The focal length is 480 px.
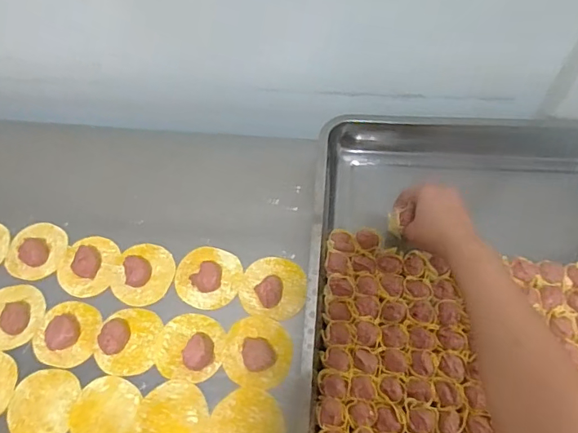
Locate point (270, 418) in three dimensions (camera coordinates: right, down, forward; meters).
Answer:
(-0.020, 0.221, 0.513)

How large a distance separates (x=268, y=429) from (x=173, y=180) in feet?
1.571

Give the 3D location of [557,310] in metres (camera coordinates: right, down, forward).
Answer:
(0.291, 0.103, 0.535)

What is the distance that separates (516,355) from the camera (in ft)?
1.145

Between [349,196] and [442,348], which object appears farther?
[349,196]

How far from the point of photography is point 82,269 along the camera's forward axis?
1.930 ft

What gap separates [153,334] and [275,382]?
15.7cm

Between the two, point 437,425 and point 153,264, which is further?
point 153,264

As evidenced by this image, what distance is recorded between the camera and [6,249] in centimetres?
62.0

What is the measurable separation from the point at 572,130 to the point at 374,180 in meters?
0.295

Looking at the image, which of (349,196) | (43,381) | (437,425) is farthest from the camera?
(349,196)

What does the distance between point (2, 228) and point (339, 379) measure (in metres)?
0.485

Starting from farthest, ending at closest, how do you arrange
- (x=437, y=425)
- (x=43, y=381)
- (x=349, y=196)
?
1. (x=349, y=196)
2. (x=43, y=381)
3. (x=437, y=425)

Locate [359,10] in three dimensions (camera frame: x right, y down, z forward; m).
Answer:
(0.120, -0.354, 0.846)

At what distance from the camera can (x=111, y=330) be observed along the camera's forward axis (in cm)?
54.5

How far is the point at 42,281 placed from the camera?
59.9 centimetres

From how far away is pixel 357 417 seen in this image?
48.5cm

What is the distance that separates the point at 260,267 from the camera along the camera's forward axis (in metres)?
0.602

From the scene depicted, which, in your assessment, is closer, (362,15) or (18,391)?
(18,391)

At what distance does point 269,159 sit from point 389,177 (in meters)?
0.213

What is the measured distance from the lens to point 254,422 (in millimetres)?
511

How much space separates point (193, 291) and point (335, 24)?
54.8cm

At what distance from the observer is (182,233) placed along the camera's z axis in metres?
0.844
